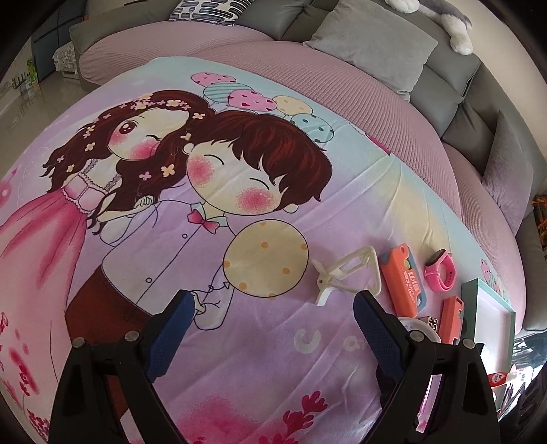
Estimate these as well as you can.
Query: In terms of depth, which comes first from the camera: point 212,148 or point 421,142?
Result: point 212,148
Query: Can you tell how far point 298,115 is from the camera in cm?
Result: approx. 24.0 cm
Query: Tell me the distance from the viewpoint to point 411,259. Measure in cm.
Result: approx. 17.3 cm
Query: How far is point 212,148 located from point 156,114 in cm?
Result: approx. 9.0 cm
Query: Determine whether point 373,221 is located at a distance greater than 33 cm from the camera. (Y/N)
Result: N
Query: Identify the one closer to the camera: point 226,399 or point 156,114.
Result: point 226,399
